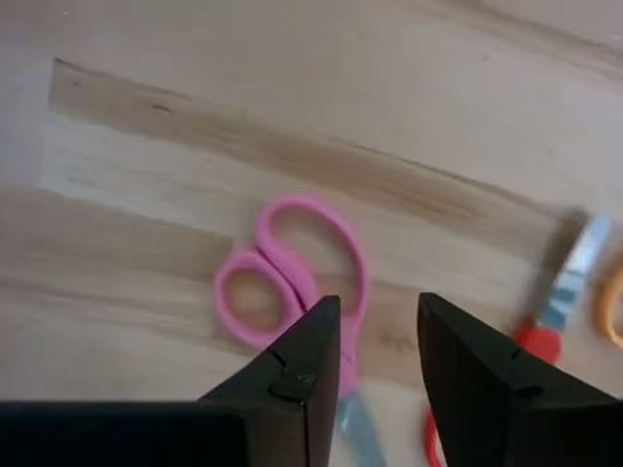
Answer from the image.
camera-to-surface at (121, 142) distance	0.14 m
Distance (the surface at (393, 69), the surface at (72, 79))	0.10 m
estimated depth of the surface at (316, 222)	0.15 m
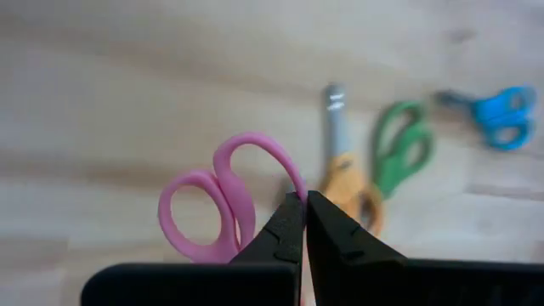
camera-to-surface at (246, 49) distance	0.16 m
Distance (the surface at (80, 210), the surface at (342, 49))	0.18 m
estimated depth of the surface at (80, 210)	0.14 m
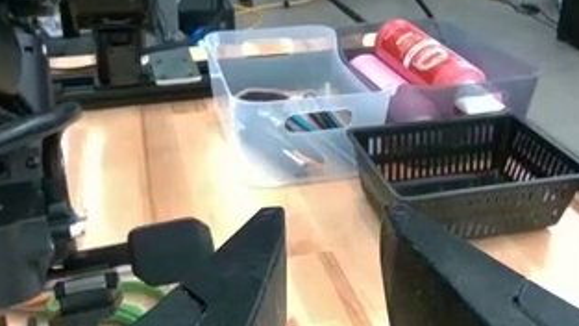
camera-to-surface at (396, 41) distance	0.61 m
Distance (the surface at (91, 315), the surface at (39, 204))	0.07 m
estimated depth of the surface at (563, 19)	3.61 m
